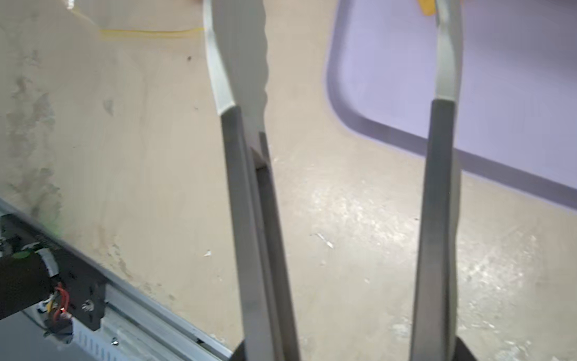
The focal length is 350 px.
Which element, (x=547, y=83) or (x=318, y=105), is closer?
(x=547, y=83)

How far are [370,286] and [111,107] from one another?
0.299 meters

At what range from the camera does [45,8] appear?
0.408 meters

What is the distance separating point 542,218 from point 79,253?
0.490 m

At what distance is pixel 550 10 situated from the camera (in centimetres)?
16.1

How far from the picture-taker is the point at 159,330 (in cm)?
42.5

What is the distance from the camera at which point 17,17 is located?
0.441m

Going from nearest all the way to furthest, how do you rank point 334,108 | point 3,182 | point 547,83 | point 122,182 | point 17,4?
1. point 547,83
2. point 334,108
3. point 122,182
4. point 17,4
5. point 3,182

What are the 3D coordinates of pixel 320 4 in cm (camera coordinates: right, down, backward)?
(2.3, -11.2, -23.5)

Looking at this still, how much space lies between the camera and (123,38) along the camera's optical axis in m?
0.353

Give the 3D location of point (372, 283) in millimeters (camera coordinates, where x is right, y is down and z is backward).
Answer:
(64, 71, -261)

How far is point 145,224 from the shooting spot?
39.5cm

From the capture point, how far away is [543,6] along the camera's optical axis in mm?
162

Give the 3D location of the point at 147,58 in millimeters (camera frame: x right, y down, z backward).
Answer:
(-122, -103, -341)

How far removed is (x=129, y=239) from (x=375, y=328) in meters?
0.278

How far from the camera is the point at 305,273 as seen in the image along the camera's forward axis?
29.4 centimetres

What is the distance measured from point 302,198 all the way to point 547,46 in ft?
0.616

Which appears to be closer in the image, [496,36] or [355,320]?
[496,36]

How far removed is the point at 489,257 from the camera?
8.16 inches

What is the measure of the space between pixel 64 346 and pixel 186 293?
27.1 cm

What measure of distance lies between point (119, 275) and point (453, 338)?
0.433m

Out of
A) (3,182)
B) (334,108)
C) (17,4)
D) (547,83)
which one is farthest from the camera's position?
(3,182)
